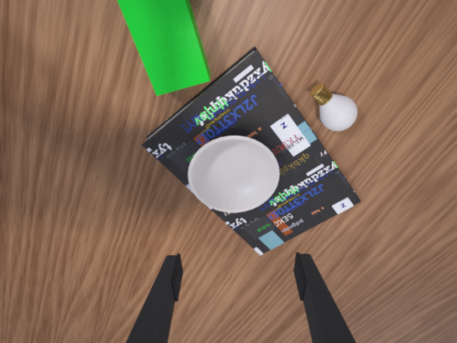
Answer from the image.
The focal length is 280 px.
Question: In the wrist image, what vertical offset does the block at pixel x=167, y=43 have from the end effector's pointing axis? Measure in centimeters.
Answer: To line the gripper up with the block at pixel x=167, y=43 in its own frame, it must move 7.8cm up.

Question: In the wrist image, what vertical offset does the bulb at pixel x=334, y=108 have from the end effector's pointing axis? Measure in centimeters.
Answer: To line the gripper up with the bulb at pixel x=334, y=108 in its own frame, it must move 2.6cm up.

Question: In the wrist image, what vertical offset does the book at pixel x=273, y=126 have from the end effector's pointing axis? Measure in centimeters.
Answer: To line the gripper up with the book at pixel x=273, y=126 in its own frame, it must move 0.7cm up.

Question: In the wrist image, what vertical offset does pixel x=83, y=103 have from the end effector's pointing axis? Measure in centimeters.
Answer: To line the gripper up with pixel x=83, y=103 in its own frame, it must move 2.3cm up.

